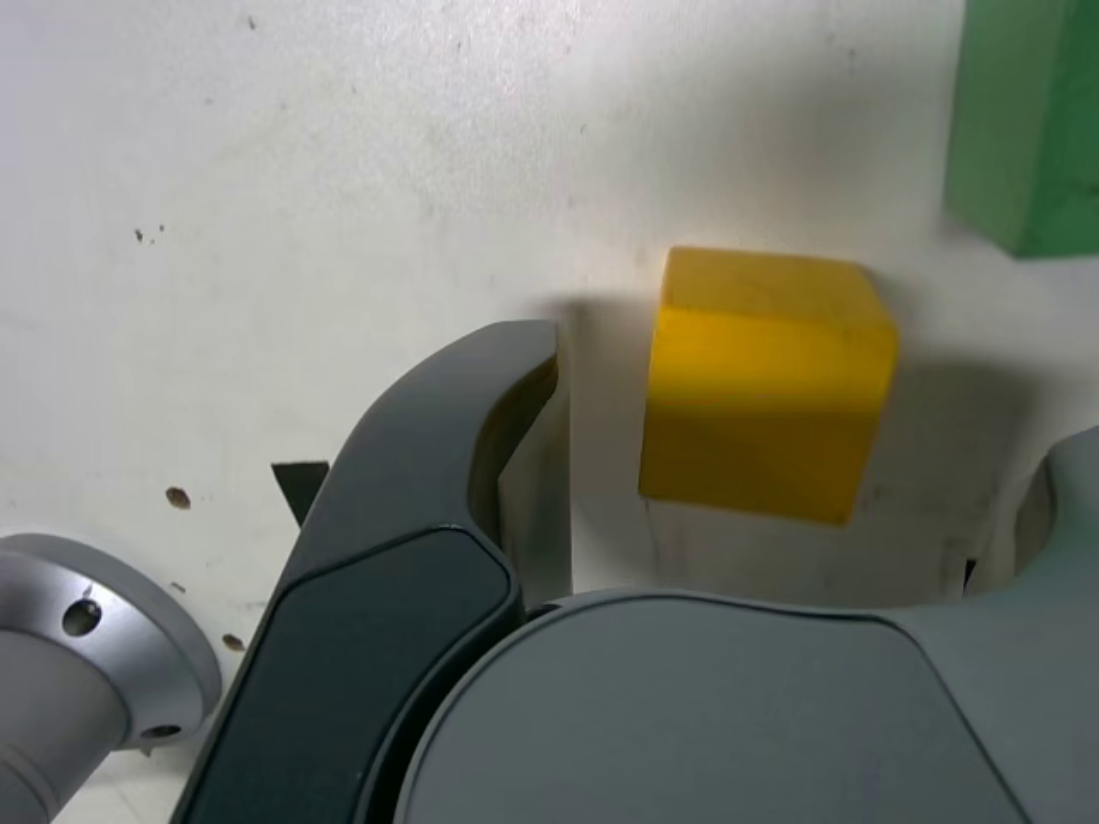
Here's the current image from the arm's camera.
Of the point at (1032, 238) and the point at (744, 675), the point at (744, 675) is higher.
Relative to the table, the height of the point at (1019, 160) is 0.034 m.
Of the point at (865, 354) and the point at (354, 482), the point at (865, 354) is lower.
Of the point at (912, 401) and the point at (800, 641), the point at (800, 641) is higher.
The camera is 0.149 m above the table.
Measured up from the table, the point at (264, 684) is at 0.113 m.
